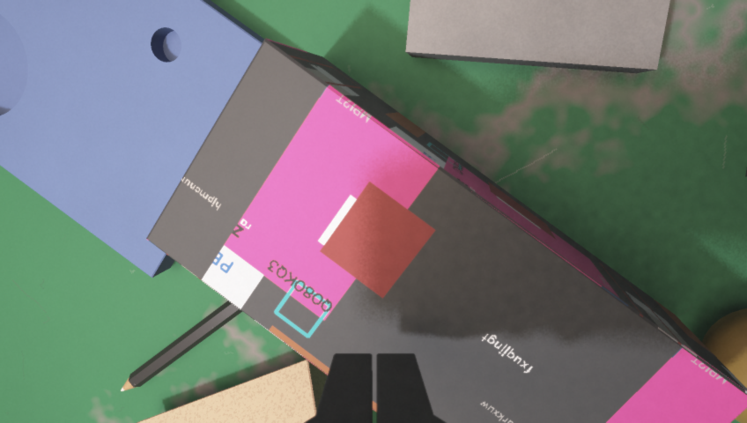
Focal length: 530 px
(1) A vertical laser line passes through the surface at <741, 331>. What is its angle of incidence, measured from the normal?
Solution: ~76 deg
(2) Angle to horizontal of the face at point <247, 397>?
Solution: ~39 deg
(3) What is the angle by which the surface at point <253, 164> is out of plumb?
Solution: ~90 deg
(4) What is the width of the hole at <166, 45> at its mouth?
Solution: ~0.013 metres
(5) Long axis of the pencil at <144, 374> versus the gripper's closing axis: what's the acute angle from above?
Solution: ~38 deg
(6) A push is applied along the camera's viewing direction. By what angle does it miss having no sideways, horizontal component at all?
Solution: ~15 deg
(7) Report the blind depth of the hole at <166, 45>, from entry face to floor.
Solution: ~0.009 metres
